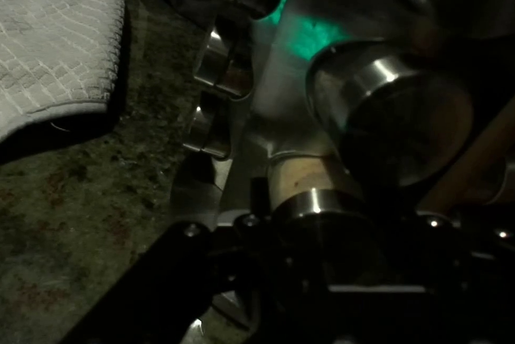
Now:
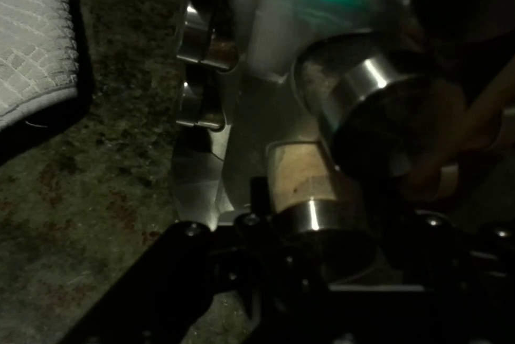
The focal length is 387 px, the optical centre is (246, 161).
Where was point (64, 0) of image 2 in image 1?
[117, 32]
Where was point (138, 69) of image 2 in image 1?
[169, 103]
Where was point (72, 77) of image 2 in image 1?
[105, 94]
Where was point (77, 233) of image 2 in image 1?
[67, 238]
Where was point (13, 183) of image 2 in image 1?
[22, 178]
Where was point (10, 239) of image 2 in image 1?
[1, 228]
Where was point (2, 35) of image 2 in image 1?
[54, 50]
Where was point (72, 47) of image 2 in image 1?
[113, 70]
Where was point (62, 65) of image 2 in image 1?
[99, 82]
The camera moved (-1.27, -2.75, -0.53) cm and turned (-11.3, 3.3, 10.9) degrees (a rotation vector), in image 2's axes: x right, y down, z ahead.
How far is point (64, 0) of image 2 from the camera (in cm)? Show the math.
Match in image 1: (117, 32)
Lens distortion: small
With the camera's turn undone = (117, 32) rotated by (11.3, -3.3, -10.9) degrees = (47, -31)
Disparity in y = -31 − 0 = -31 px
Pixels from centre = -31 − 161 = -192 px
Depth = (focal length × move down − pixels from centre × move ahead) / disparity = (387 × (-2.75) − (-192) × (-0.53)) / (-31) = (-1064.25 − 101.76) / (-31) = -1166.01 / (-31) = 37.6 cm
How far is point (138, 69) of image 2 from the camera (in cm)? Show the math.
Match in image 1: (169, 103)
Lens distortion: small
With the camera's turn undone = (169, 103) rotated by (11.3, -3.3, -10.9) degrees = (124, 40)
Disparity in y = 40 − 69 = -29 px
Pixels from centre = 40 − 161 = -121 px
Depth = (focal length × move down − pixels from centre × move ahead) / disparity = (387 × (-2.75) − (-121) × (-0.53)) / (-29) = (-1064.25 − 64.13) / (-29) = -1128.38 / (-29) = 38.9 cm
